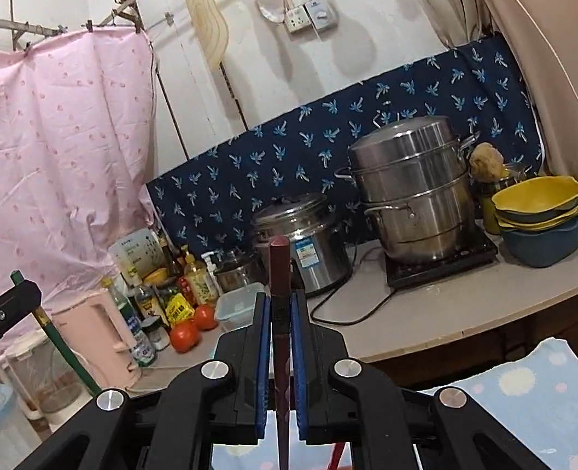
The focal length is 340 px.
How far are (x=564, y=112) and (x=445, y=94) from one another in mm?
410

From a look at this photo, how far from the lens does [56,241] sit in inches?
32.90

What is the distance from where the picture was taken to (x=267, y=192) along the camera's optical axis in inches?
46.93

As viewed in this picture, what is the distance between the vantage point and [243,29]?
113.7cm

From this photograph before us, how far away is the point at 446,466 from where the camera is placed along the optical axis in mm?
50

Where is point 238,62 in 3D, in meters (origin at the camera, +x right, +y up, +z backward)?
(-0.195, 0.663, -1.180)

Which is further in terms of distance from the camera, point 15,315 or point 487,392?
point 487,392

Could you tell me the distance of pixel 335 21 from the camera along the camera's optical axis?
1057mm

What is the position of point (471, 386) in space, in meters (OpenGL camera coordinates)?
(0.284, -0.239, -0.437)

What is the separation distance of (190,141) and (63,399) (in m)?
1.063

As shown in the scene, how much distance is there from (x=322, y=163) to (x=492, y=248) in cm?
61.6

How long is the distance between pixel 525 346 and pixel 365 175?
59.2 cm

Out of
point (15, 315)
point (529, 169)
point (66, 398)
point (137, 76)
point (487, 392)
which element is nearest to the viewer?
point (15, 315)

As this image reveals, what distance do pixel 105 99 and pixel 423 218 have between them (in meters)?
1.152

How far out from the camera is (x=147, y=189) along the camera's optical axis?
130.6 centimetres

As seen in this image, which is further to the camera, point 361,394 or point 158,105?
point 158,105

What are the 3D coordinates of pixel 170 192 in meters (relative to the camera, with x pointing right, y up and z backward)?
(-0.473, 0.165, -1.290)

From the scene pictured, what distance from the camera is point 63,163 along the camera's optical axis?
0.946 meters

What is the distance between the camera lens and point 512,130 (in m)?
0.837

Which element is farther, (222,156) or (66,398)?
(222,156)

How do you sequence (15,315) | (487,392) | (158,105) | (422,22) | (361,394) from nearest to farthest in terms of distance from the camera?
(361,394) < (15,315) < (487,392) < (422,22) < (158,105)

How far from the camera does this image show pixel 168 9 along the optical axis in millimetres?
1156

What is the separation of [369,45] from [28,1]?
145.8cm
